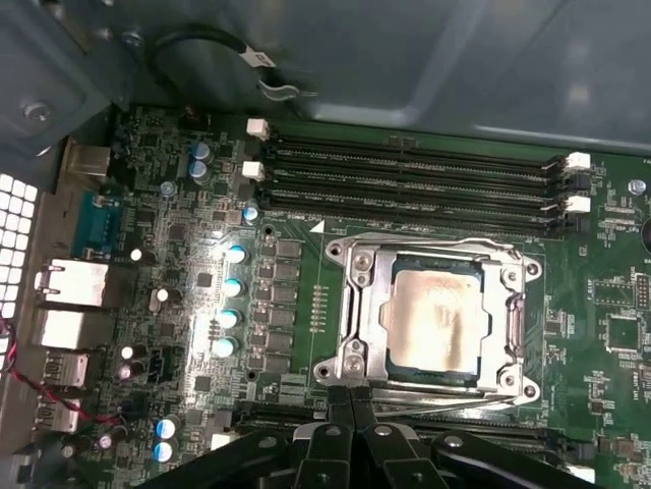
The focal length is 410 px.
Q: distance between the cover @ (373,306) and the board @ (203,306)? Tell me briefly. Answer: It comes to 3.0 in.
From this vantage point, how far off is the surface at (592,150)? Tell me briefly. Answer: The surface at (592,150) sits about 7.9 in away.
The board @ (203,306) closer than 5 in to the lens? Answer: no
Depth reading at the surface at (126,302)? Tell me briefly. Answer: It's roughly 7.2 in from the lens.
